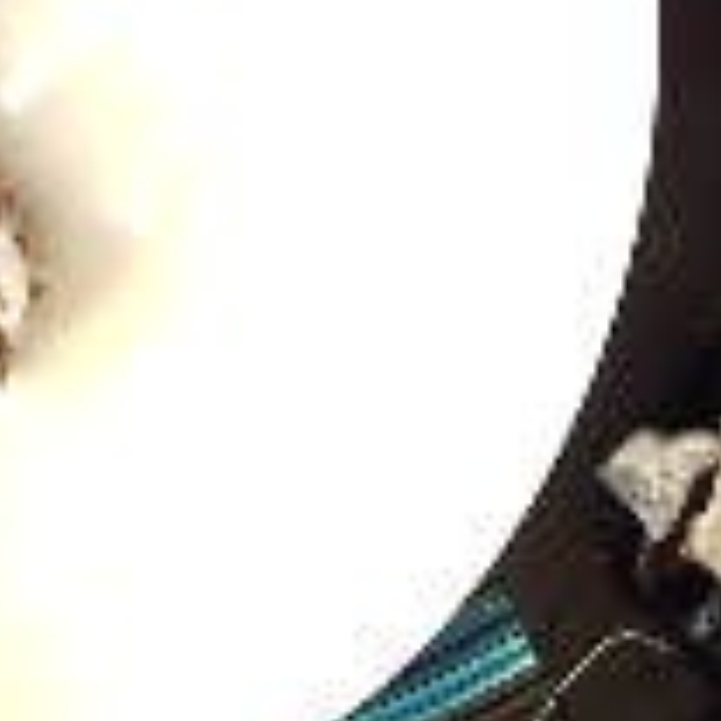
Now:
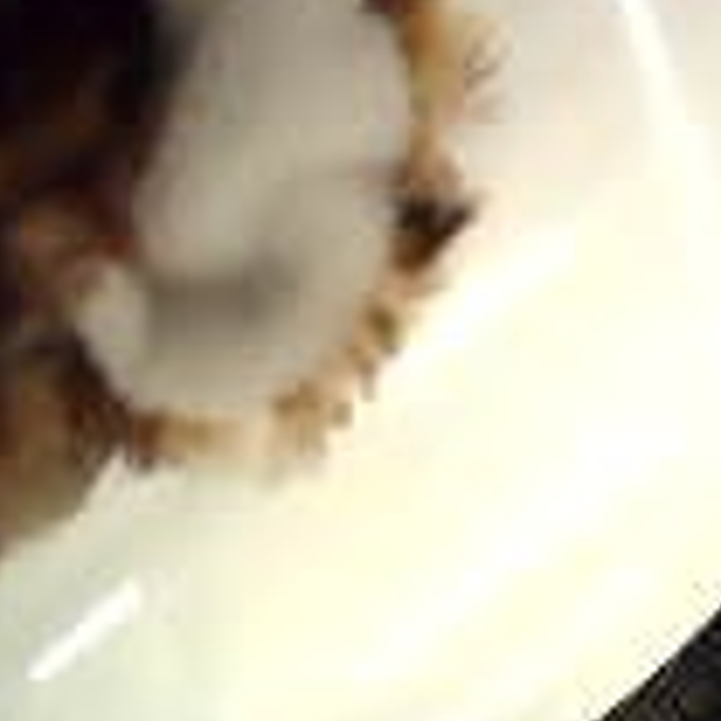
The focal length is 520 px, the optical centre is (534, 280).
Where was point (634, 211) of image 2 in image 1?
[230, 290]
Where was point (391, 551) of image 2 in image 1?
[153, 458]
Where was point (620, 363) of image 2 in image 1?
[249, 366]
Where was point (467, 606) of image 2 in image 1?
[206, 509]
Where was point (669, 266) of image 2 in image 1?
[262, 315]
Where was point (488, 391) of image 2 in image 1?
[179, 376]
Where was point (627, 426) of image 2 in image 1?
[269, 404]
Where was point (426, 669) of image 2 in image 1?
[195, 555]
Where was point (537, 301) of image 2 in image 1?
[191, 334]
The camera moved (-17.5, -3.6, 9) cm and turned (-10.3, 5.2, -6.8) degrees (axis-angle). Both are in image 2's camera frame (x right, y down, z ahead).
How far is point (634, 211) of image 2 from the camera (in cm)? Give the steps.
In image 1: (230, 290)
Lens distortion: too large to triangulate
Depth by eye ≈ 10.8 cm
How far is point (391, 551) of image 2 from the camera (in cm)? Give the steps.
In image 1: (153, 458)
Lens distortion: too large to triangulate
Depth by eye ≈ 10.8 cm
